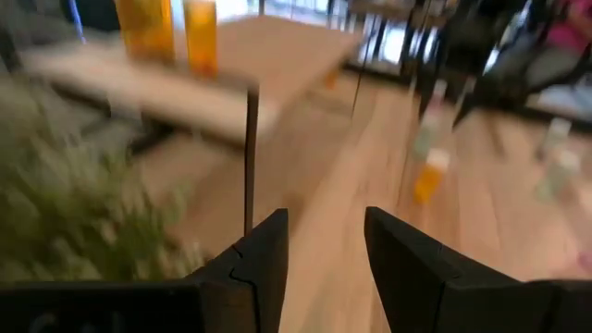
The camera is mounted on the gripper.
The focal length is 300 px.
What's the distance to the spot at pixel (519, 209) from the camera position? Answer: It's roughly 40.1 cm from the lens.
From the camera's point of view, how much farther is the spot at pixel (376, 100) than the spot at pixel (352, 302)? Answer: The gap is 37.1 cm.
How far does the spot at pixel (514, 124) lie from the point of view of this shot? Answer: Depth: 63.1 cm.
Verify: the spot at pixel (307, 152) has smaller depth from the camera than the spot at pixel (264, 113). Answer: no
